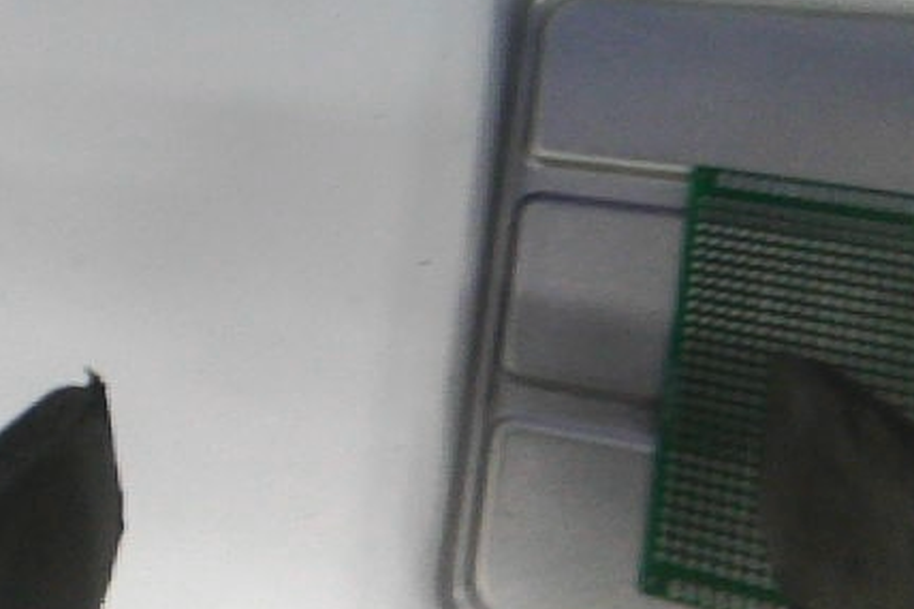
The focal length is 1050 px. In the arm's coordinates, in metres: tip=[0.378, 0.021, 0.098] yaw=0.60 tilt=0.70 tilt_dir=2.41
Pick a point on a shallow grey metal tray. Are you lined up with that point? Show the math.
Shallow grey metal tray: at (902, 71)
Spot straight below the gripper: (539, 476)
Offset right in the picture ≈ 0.075 m
Offset up in the picture ≈ 0.073 m
Picture right, in the arm's axes = (cos(yaw), sin(yaw)) = (cos(0.60), sin(0.60)) = (0.825, 0.565)
Picture up, in the arm's axes = (-sin(yaw), cos(yaw)) = (-0.565, 0.825)
Move = offset right × picture right + offset up × picture up = 0.075 × (0.825, 0.565) + 0.073 × (-0.565, 0.825) = (0.021, 0.103) m
Goal = tip + move = (0.378, 0.021) + (0.021, 0.103) = (0.399, 0.124) m
Distance to move = √(0.021² + 0.103²) = 0.105 m
Lined up (within 0.02 m)? 0.105 ≥ 0.02, so no
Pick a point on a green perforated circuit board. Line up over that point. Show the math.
Green perforated circuit board: at (897, 289)
Spot straight below the gripper: (539, 476)
Offset right in the picture ≈ 0.068 m
Offset up in the picture ≈ 0.031 m
Picture right, in the arm's axes = (cos(yaw), sin(yaw)) = (cos(0.60), sin(0.60)) = (0.825, 0.565)
Picture up, in the arm's axes = (-sin(yaw), cos(yaw)) = (-0.565, 0.825)
Move = offset right × picture right + offset up × picture up = 0.068 × (0.825, 0.565) + 0.031 × (-0.565, 0.825) = (0.039, 0.064) m
Goal = tip + move = (0.378, 0.021) + (0.039, 0.064) = (0.417, 0.085) m
Distance to move = √(0.039² + 0.064²) = 0.075 m
Lined up before moving (within 0.02 m)? 0.075 ≥ 0.02, so no
